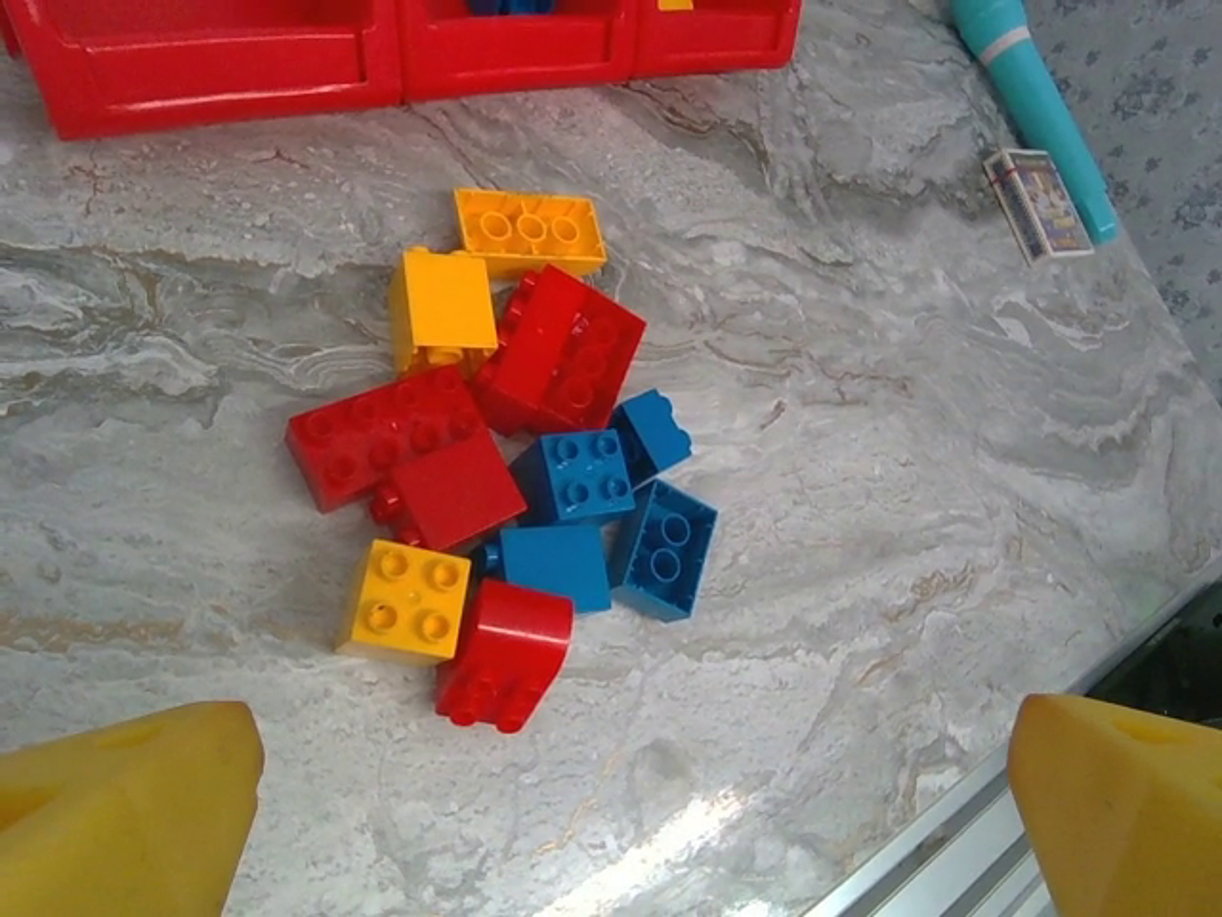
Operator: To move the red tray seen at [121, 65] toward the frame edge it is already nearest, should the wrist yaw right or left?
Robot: Right.
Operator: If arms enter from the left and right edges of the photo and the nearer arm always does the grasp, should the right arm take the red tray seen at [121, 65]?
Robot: No.
